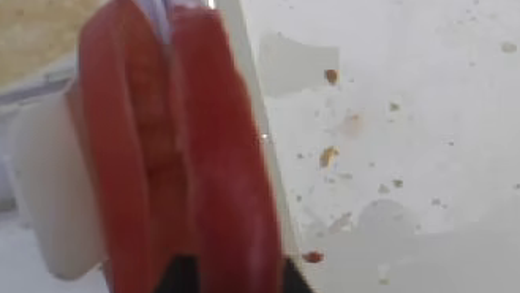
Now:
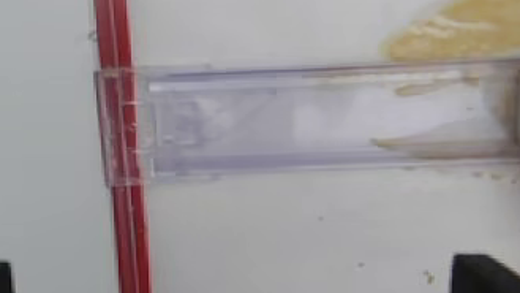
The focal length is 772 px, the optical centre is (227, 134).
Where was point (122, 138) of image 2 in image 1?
out of view
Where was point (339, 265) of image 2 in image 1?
out of view
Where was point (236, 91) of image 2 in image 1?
out of view
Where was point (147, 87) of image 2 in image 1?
out of view
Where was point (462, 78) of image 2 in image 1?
out of view
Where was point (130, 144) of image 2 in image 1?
out of view
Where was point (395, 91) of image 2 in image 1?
out of view
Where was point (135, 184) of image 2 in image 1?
out of view
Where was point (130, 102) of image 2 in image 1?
out of view
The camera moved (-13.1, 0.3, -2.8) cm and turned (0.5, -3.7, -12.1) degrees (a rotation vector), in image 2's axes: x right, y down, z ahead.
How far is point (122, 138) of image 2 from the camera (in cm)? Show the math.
Match in image 1: out of view, so can't triangulate
Depth by eye: about 25.6 cm
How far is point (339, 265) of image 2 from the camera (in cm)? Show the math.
Match in image 1: out of view, so can't triangulate
Depth by eye: about 26.4 cm
